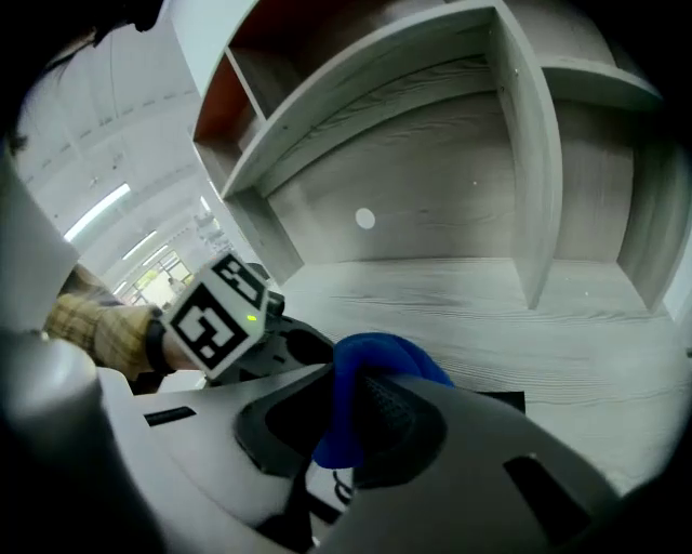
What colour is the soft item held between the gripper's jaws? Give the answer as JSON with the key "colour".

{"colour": "blue"}

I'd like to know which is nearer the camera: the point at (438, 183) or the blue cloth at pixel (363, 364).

The blue cloth at pixel (363, 364)

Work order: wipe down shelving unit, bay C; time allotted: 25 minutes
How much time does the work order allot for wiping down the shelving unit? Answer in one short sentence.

The work order allots 25 minutes.

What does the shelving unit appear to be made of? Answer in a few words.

Wood or wood-effect board

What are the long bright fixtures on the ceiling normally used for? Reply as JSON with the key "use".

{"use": "lighting the room"}

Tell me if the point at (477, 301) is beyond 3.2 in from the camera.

Yes

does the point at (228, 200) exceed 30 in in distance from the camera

No

